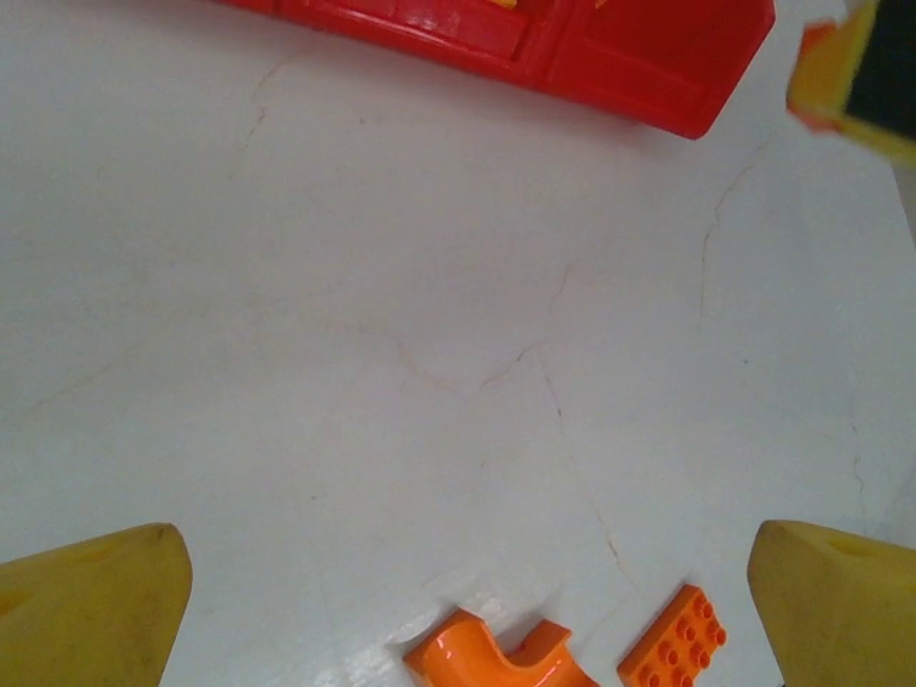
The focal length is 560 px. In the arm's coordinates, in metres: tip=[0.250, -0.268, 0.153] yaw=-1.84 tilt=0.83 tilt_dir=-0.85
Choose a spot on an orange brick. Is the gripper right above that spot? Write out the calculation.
Orange brick: pixel (676, 650)
Where the gripper would land: (280, 507)
Gap right in the picture ≈ 0.190 m
Gap up in the picture ≈ -0.076 m
Picture right, in the arm's axes = (cos(yaw), sin(yaw)) = (cos(-1.84), sin(-1.84)) = (-0.266, -0.964)
Picture up, in the arm's axes = (-sin(yaw), cos(yaw)) = (0.964, -0.266)
Move = gap right · picture right + gap up · picture up = 0.190 · (-0.266, -0.964) + (-0.076) · (0.964, -0.266) = (-0.124, -0.163) m
New position = tip + move = (0.250, -0.268) + (-0.124, -0.163) = (0.126, -0.431) m
Length of the move = √((-0.124)² + (-0.163)²) = 0.205 m
Lined up (within 0.02 m)? 0.205 ≥ 0.02, so no
